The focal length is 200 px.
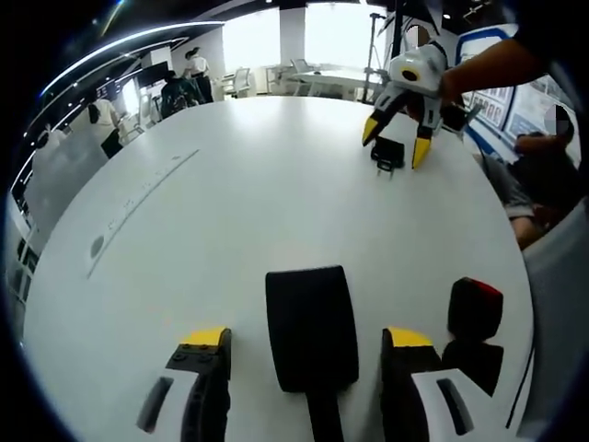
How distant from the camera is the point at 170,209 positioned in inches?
7.93

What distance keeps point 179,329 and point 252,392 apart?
0.245ft

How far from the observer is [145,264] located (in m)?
0.153

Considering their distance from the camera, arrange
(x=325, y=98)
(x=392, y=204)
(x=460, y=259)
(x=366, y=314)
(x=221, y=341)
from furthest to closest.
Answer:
(x=325, y=98)
(x=392, y=204)
(x=460, y=259)
(x=366, y=314)
(x=221, y=341)

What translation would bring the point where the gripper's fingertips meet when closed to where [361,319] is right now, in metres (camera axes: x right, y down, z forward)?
(0.037, 0.001, 0.010)

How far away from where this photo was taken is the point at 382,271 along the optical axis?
0.149 m

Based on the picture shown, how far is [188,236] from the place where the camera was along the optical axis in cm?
17.5

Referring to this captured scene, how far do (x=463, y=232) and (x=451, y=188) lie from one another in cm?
9.0

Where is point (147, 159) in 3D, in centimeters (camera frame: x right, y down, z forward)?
(-36.1, -17.6, 31.5)

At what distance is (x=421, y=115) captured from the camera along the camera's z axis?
209 mm

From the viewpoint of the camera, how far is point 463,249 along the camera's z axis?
15.8cm

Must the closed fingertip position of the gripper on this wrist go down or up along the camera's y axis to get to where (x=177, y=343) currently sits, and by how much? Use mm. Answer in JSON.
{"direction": "down", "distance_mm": 25}

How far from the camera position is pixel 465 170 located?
26.4 cm

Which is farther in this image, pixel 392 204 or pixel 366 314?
pixel 392 204

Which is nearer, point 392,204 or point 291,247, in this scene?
point 291,247

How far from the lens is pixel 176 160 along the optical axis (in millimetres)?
286

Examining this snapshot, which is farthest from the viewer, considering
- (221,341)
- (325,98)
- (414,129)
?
(325,98)

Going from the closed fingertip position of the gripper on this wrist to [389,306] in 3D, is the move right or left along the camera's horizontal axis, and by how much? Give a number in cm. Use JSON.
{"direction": "right", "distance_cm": 6.1}

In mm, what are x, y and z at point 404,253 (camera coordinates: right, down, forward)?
(90, 16, 159)

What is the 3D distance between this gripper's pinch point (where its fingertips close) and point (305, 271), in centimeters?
3.7

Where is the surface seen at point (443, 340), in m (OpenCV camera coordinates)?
(0.109, 0.082, 0.108)

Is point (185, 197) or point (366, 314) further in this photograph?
point (185, 197)

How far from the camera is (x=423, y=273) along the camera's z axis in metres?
0.145

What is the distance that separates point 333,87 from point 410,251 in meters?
2.505

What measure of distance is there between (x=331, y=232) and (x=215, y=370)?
14.2 centimetres

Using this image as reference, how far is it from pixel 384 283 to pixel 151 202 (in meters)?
0.306

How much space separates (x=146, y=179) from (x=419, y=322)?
43.6 cm
